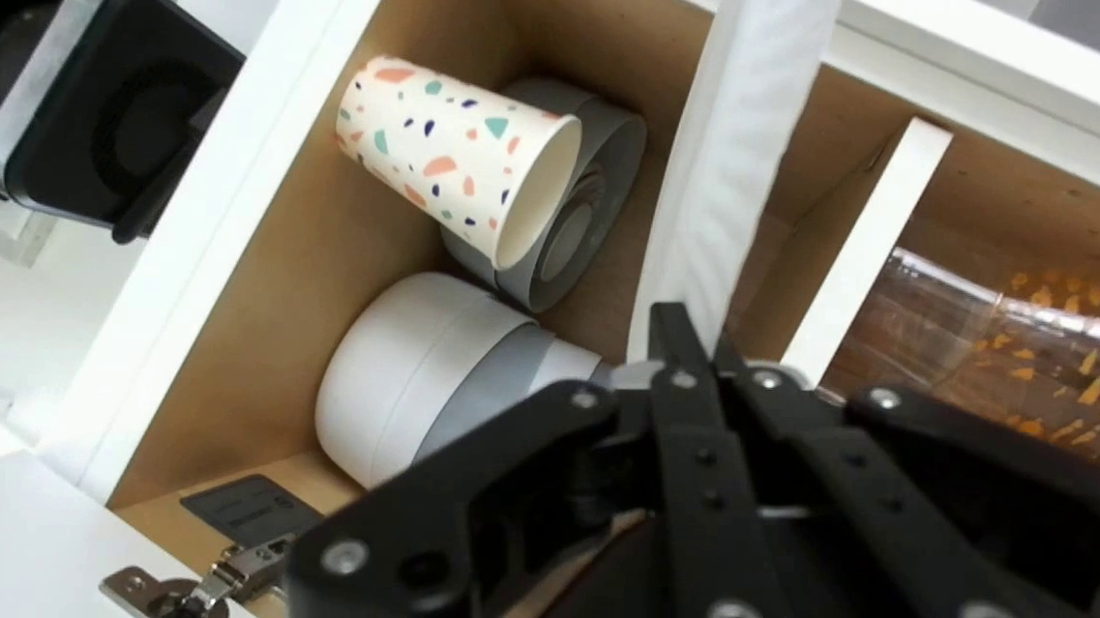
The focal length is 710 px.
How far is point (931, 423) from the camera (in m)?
0.114
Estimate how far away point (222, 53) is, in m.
0.557
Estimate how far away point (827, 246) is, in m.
0.374
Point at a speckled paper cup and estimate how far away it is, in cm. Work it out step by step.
Pixel: (462, 147)
Opposite edges: (430, 215), (472, 86)
Size in pixels = √((472 - 430)² + (215 - 86)²) = 136 px
Physical size ≈ 6.9 cm
Distance from the camera = focal length × physical size / size in pixels = 710 × 6.9 / 136 = 36.0 cm
